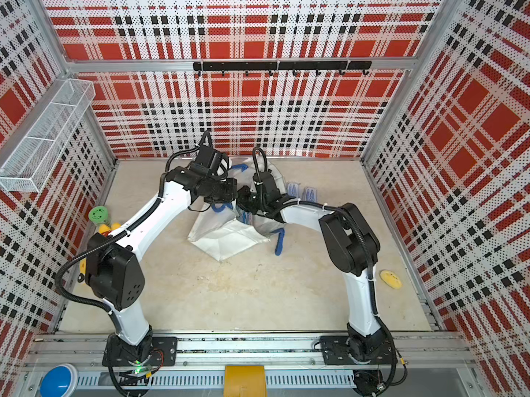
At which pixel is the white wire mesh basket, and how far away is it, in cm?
(26, 169), 69.5 cm
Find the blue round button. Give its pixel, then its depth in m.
(63, 374), 0.702 m
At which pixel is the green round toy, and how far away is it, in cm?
(99, 214), 99.5 cm
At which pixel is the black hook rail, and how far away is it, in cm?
(246, 66), 88.5 cm
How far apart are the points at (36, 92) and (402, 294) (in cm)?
128.7
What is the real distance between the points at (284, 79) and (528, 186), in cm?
71.6
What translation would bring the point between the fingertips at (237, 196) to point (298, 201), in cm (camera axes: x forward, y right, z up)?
-13.7, 15.5, -0.7
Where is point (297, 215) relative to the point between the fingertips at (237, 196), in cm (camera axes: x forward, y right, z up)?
-14.2, 15.0, -4.3
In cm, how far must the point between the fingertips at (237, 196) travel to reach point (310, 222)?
26.0
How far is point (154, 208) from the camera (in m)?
0.529
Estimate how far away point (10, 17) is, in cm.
70.8
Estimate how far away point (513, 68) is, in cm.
62.4
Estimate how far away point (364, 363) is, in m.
0.718
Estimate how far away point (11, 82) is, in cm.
70.5
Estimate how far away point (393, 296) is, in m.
0.857
